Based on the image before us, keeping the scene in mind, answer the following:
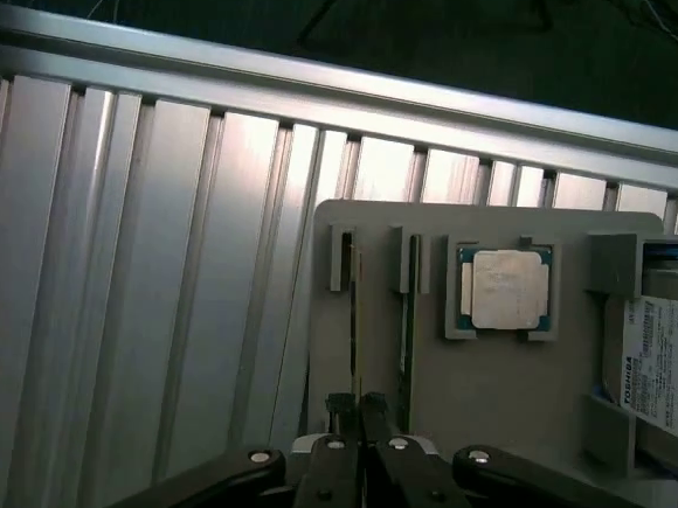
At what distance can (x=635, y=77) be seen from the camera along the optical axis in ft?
3.779

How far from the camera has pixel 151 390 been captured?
10.31 inches

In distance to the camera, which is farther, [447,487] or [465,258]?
[465,258]

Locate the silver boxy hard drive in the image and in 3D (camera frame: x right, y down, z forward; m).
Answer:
(662,367), at (0.156, 0.055, 0.224)

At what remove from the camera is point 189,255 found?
26.3cm

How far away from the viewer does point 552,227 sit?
273mm

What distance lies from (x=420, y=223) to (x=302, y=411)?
12.9cm

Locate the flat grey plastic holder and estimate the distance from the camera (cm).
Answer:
(422, 408), 26.6 cm

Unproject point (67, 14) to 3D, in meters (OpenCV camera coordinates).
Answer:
(-0.665, -0.587, 1.093)

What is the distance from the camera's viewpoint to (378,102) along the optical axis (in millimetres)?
269

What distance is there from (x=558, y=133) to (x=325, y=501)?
265 millimetres

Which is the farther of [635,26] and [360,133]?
[635,26]

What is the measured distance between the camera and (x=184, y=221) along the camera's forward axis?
0.262m

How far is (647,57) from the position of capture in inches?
45.56

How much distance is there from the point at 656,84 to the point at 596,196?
1.154 meters

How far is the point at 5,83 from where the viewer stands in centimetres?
25.6

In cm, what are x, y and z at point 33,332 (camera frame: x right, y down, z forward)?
(-17.5, 4.5, 25.8)

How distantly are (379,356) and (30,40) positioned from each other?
0.269m

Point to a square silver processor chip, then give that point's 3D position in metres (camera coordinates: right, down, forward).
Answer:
[505, 290], at (0.092, 0.020, 0.256)

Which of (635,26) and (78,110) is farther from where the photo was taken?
(635,26)
